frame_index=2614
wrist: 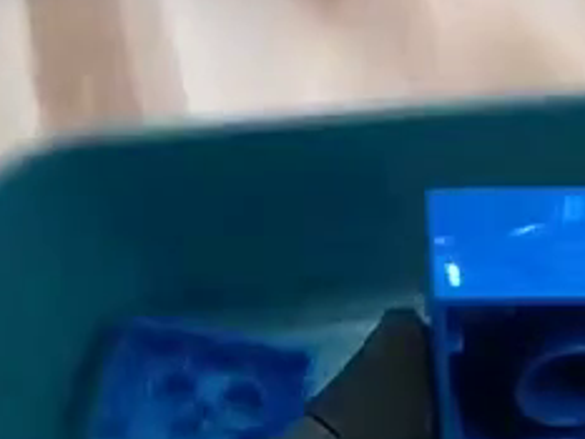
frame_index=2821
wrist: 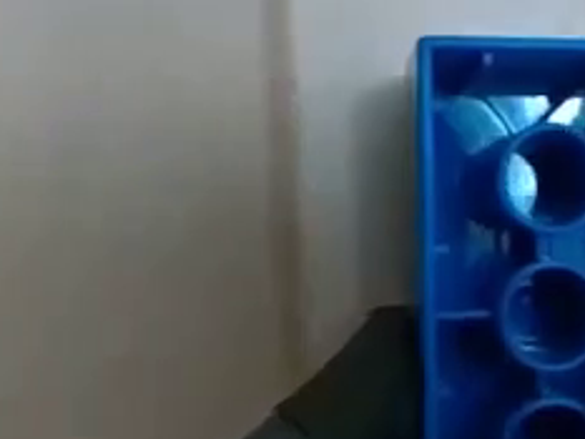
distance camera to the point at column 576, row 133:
8.6 cm
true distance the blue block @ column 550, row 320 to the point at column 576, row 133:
2.1 cm
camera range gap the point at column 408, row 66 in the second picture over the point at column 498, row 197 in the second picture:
2.5 cm
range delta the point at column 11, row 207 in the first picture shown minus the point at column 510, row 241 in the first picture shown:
8.4 cm
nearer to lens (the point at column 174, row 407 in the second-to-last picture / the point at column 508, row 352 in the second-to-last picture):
The point at column 508, row 352 in the second-to-last picture
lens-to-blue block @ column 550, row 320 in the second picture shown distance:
9.0 cm
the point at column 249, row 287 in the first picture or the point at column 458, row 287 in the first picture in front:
The point at column 458, row 287 in the first picture
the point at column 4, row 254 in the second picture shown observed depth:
11.6 cm
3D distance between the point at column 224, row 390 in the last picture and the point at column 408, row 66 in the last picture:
5.1 cm
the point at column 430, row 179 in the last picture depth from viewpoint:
9.0 cm
